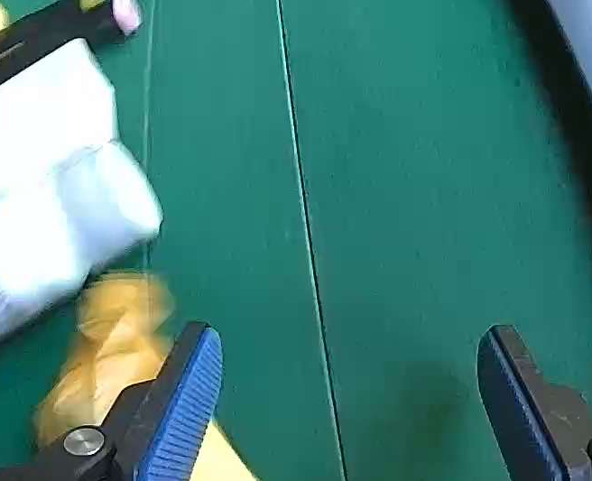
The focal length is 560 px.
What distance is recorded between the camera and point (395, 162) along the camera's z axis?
159mm

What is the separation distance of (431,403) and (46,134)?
0.136 m

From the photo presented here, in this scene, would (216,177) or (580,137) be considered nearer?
(580,137)

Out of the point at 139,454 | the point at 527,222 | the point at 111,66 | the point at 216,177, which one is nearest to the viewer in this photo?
the point at 139,454

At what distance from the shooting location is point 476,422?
0.132 m

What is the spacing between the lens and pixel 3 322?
15.3 centimetres

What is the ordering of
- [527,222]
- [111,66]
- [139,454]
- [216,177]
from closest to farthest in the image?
[139,454] → [527,222] → [216,177] → [111,66]

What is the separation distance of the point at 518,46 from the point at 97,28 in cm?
15.0

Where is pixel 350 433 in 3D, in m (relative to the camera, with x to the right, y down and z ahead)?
(0.013, 0.051, 0.139)

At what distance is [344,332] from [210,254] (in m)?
0.046

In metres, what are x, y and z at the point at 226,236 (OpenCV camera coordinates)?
(-0.021, -0.001, 0.164)

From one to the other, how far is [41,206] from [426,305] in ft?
0.358

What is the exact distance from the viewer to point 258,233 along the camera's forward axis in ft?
0.531

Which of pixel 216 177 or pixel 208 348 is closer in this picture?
pixel 208 348

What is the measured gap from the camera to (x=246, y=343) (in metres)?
0.152

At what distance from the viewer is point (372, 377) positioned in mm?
142

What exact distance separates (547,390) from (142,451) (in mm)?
70

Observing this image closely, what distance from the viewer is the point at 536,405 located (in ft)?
0.286

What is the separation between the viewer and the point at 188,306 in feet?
0.524

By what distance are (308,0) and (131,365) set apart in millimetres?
137

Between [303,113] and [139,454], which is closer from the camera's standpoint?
[139,454]

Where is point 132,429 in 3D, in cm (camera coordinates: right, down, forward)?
(-2.8, 3.2, 8.8)

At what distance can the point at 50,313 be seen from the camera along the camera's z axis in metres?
0.169
